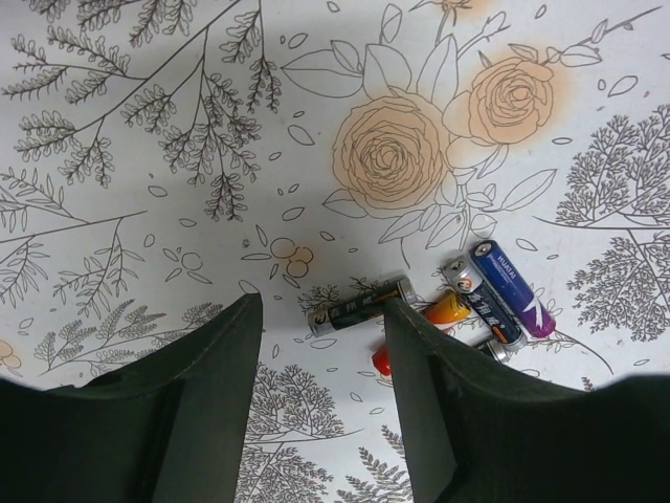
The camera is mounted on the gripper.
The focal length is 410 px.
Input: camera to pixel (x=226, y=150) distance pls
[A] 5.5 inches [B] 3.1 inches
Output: [A]
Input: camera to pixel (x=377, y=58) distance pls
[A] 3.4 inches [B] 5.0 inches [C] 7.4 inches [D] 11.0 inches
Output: [B]
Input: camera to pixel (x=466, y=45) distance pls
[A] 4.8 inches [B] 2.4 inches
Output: [A]
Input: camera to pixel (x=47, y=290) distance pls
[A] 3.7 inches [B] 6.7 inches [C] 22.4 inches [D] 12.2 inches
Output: [B]
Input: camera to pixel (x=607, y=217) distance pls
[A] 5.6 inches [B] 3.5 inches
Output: [A]
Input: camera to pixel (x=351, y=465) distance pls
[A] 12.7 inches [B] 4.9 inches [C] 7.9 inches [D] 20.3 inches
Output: [C]
